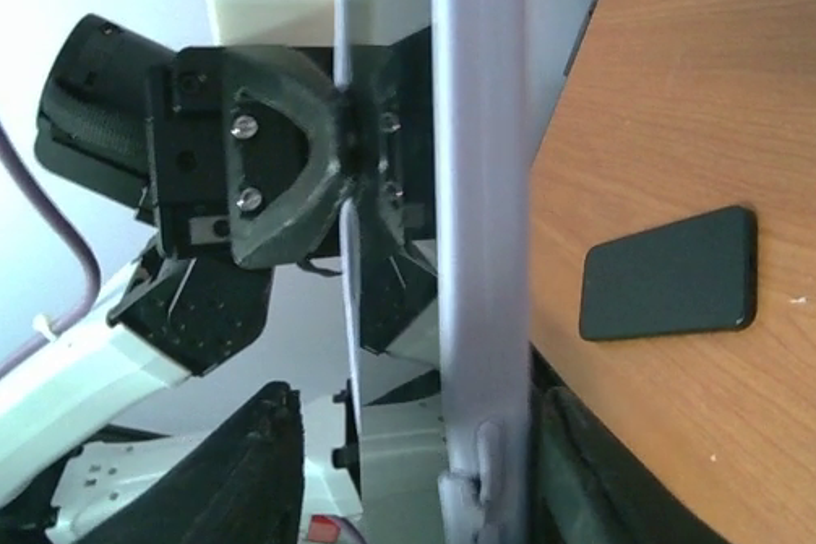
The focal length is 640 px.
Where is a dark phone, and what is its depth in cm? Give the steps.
Pixel: (680, 276)
Edges: (664, 225), (673, 334)
Apparent size = sqrt((673 - 664)**2 + (334 - 225)**2) = 109 px
True size ~ 7.1 cm
Distance from the camera = focal length * true size / apparent size = 640 * 7.1 / 109 = 41.7 cm
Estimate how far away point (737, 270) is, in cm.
34.3
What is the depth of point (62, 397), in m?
0.334
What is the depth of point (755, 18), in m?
0.400
